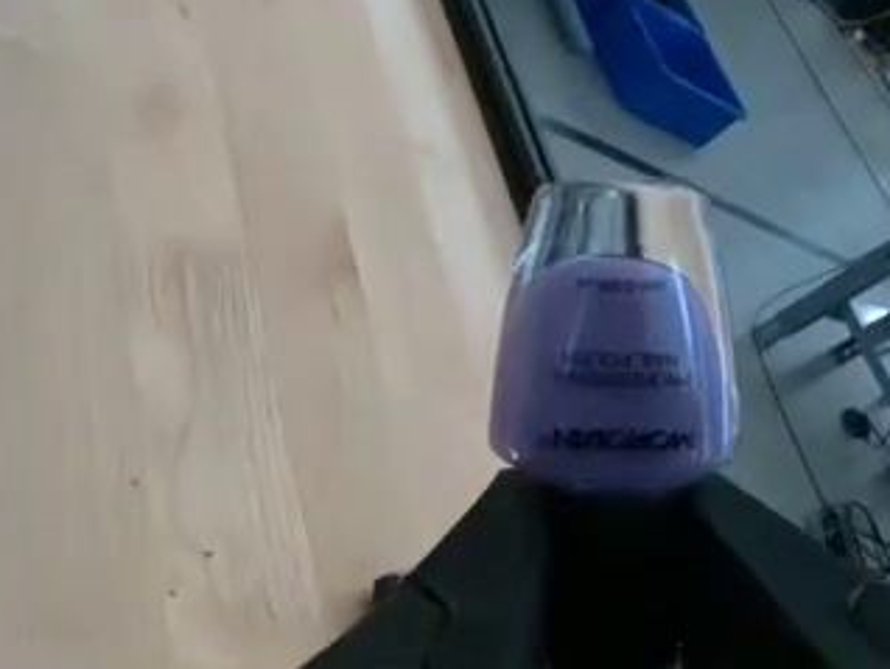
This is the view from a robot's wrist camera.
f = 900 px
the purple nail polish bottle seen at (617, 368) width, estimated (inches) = 0.9
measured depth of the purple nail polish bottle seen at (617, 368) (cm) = 8.8
